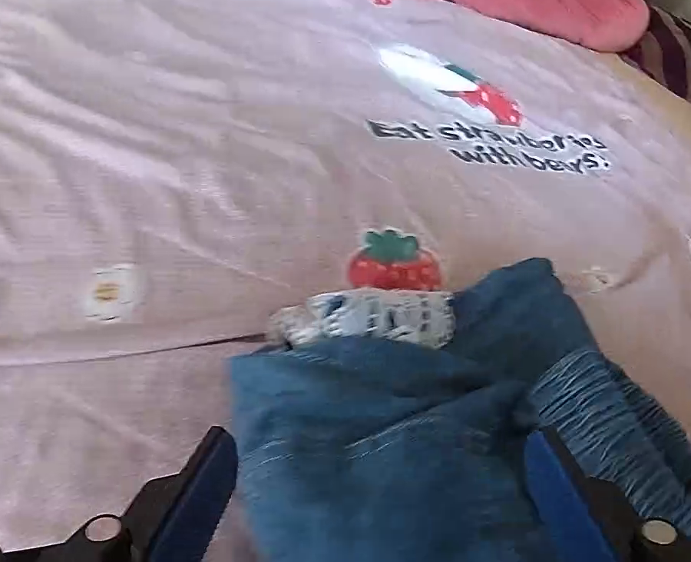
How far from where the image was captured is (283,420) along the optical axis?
0.15m

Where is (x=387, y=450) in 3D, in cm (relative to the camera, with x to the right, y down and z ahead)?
(1.4, 5.6, 15.0)

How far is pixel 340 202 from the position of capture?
11.28 inches

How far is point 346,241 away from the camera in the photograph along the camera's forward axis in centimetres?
26.9

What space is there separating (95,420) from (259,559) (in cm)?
8.6

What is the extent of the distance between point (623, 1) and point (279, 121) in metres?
1.10

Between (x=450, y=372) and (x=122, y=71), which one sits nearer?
(x=450, y=372)

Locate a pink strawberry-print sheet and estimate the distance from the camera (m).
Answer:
(148, 151), 0.276 m

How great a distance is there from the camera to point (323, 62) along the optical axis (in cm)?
39.8

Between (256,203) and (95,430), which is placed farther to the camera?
(256,203)

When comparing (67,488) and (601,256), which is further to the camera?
(601,256)

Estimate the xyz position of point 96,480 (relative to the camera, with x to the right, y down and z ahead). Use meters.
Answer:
(-0.098, 0.074, 0.152)

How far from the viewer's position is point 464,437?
0.496 ft

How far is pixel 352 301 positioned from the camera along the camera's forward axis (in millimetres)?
178

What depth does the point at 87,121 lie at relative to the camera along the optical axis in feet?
0.92

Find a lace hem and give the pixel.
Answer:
(371, 319)

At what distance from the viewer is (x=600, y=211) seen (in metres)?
0.35

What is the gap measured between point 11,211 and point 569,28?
0.96 metres

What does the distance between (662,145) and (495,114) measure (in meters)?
0.27

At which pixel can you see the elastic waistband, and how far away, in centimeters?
[624, 433], 13.8 centimeters
